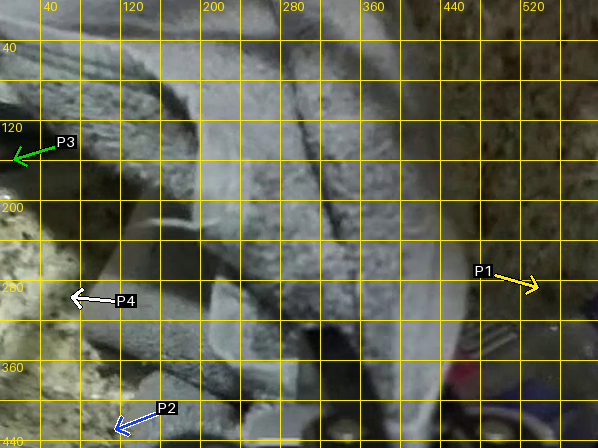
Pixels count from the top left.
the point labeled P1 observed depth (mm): 598
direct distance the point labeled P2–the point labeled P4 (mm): 79
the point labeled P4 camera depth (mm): 524
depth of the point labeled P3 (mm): 489
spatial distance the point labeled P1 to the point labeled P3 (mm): 320
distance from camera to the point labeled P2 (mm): 524
